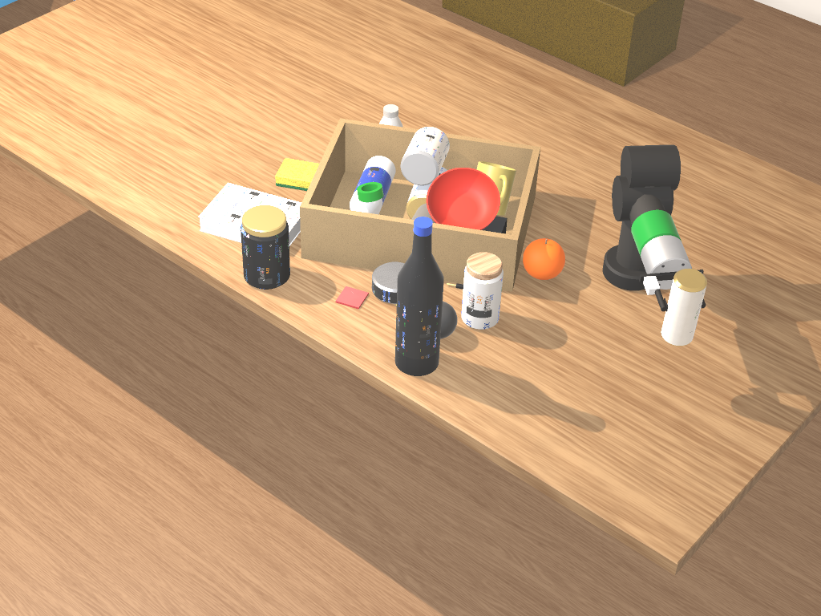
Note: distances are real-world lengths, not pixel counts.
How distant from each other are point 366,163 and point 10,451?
1.07 meters

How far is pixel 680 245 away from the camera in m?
2.28

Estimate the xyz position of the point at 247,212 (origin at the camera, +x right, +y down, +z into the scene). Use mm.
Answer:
(-291, -171, 2444)

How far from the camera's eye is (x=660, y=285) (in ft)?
7.50

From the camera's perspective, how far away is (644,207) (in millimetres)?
2350

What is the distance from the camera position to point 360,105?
9.726 feet

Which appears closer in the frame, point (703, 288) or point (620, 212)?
point (703, 288)

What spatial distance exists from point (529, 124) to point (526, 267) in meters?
0.52

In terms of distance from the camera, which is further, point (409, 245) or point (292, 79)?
point (292, 79)

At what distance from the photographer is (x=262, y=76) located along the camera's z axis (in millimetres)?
3041

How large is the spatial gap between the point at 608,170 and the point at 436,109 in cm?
40.8

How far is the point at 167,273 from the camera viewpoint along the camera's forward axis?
3578 mm

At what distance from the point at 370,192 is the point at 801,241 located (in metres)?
0.84

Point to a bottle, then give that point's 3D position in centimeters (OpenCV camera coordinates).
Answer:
(419, 306), at (1.5, -0.2, 223.3)

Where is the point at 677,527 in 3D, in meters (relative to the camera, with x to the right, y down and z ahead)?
(0.409, 0.336, 2.102)

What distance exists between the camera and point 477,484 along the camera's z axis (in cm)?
306.0

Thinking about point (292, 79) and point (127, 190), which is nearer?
point (127, 190)

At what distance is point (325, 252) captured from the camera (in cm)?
254.4
